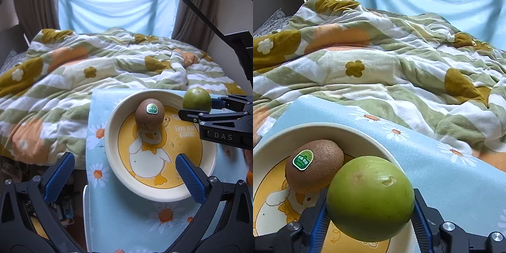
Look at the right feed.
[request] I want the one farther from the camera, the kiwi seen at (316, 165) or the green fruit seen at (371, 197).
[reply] the kiwi
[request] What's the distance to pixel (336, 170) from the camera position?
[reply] 15.5 centimetres
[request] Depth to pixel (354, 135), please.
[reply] 17.2 centimetres
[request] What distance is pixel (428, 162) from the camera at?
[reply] 19.1 centimetres
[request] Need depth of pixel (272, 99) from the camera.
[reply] 53.5 centimetres
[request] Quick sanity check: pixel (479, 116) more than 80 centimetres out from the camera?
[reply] nope
